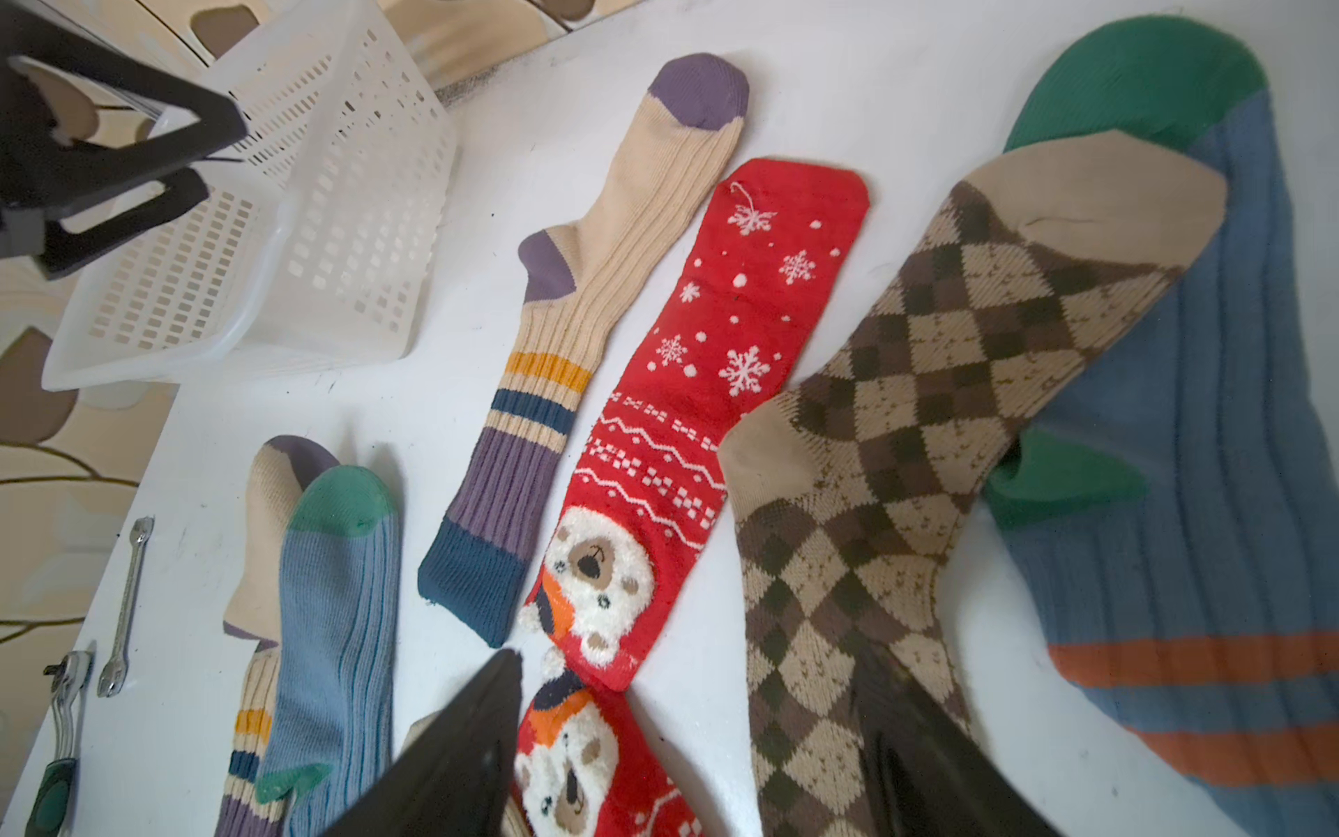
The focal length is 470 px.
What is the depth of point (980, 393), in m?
0.163
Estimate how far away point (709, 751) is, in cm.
18.2
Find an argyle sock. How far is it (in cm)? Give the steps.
Position in the image: (943, 348)
Edges: (753, 776), (1066, 139)
Apparent span = sqrt((1066 - 753)**2 + (776 - 139)**2) = 710 px
Physical span ~ 23.9 cm
Distance from the camera = focal length * physical span / apparent span = 470 * 23.9 / 710 = 15.8 cm
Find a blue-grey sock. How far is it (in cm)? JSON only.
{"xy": [1195, 435], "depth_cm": 13.6}
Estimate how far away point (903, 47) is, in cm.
22.8
